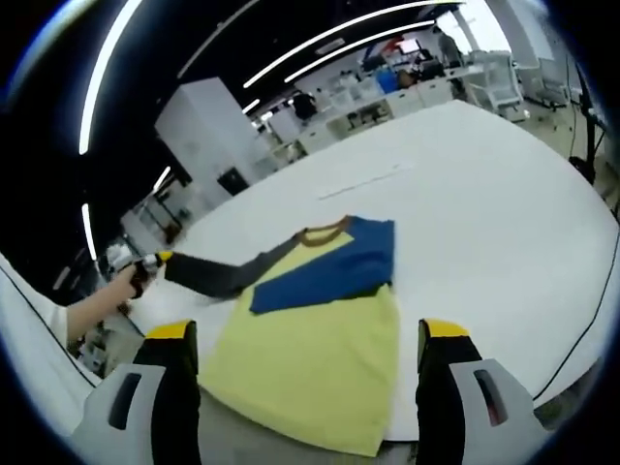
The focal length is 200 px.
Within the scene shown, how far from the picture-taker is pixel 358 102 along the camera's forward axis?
1.996 metres

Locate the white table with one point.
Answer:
[484,194]

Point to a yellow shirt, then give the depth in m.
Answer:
(310, 373), 0.237 m

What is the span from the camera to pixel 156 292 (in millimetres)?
985

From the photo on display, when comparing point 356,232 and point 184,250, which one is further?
point 184,250

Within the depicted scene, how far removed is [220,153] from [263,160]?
75.5 centimetres

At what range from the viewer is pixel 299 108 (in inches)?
156.69

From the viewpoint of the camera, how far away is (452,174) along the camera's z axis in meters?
0.364

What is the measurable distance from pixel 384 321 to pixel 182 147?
144.07 inches

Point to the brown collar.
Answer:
(322, 231)

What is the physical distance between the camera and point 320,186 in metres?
0.718

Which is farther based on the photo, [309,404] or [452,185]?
[452,185]

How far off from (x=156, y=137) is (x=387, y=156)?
12.921 ft

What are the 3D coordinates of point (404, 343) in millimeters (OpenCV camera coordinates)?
(119, 134, 204)

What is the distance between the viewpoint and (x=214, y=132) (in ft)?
8.289

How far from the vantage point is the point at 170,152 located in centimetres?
285.8

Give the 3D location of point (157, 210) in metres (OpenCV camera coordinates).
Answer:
(-5.097, -0.762, 5.673)

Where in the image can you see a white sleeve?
(58, 320)

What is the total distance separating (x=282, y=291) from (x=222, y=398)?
253 millimetres

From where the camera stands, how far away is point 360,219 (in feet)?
1.412

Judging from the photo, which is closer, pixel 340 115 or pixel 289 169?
pixel 289 169

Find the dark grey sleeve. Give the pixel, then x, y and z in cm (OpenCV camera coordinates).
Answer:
(218, 278), at (-24.2, 12.5, 52.0)

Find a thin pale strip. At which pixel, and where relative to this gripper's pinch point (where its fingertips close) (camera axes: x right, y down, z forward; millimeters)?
(359,182), offset (144, -202, 445)
